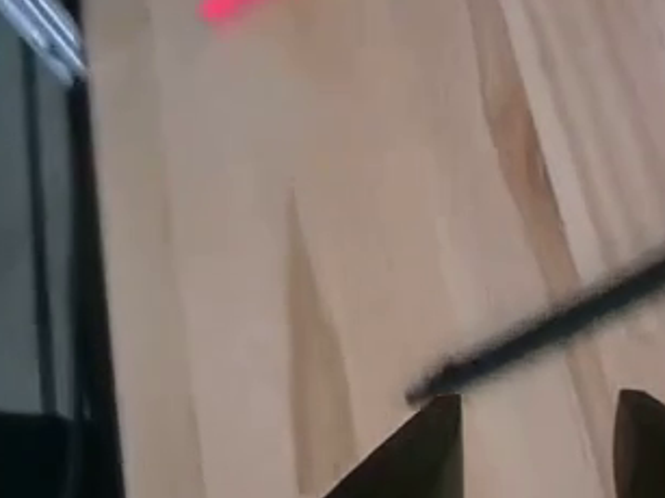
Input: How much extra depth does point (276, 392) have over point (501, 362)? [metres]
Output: approx. 0.064 m
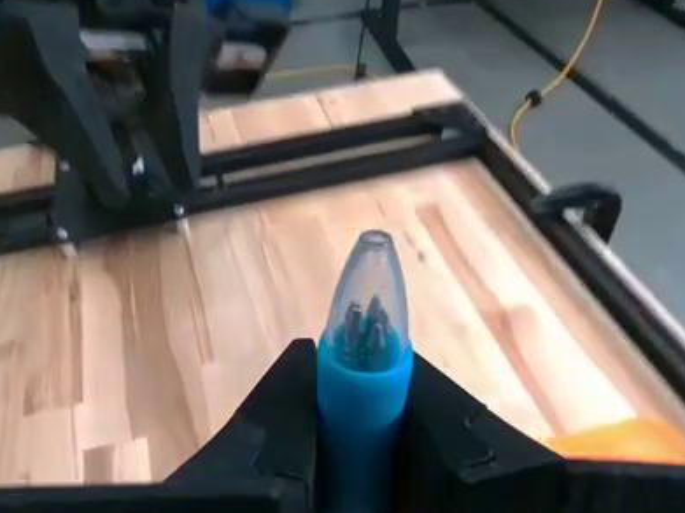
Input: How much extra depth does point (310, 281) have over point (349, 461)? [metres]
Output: approx. 0.405 m
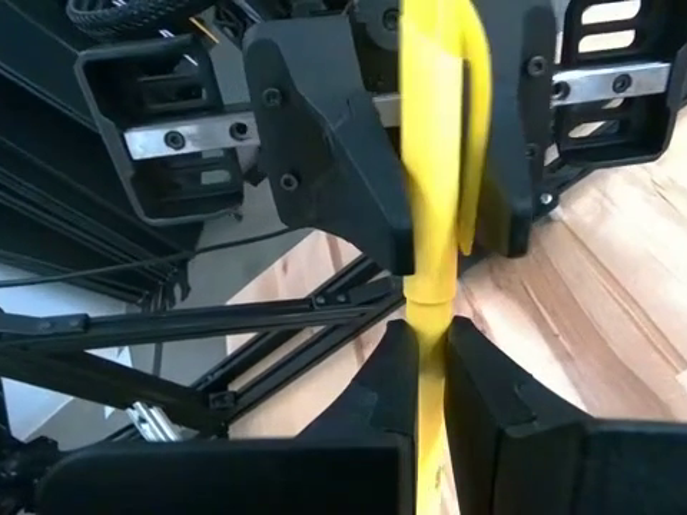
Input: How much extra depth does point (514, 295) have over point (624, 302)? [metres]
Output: approx. 0.060 m
